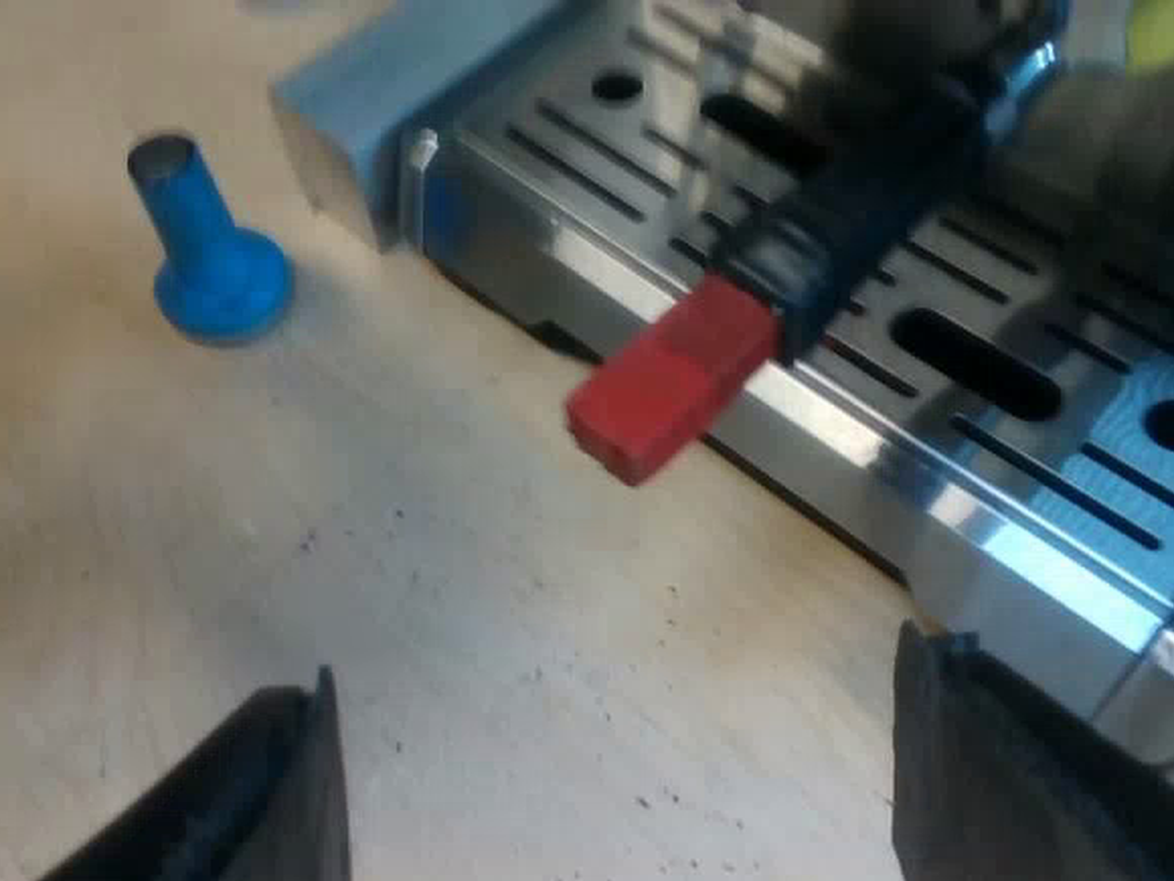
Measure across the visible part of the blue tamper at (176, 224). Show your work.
Physical size ~ 7.8 cm
Opposite edges: (127, 164), (265, 334)
Size in pixels = sqrt((265 - 127)**2 + (334 - 164)**2) = 219 px
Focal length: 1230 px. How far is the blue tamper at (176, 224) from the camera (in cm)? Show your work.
Depth = focal length * physical size / size in pixels = 1230 * 7.8 / 219 = 43.8 cm
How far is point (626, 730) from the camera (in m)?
0.384
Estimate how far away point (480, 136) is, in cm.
45.0
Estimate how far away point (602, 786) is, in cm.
37.4
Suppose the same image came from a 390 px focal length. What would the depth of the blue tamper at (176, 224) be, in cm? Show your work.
Depth = focal length * physical size / size in pixels = 390 * 7.8 / 219 = 13.9 cm
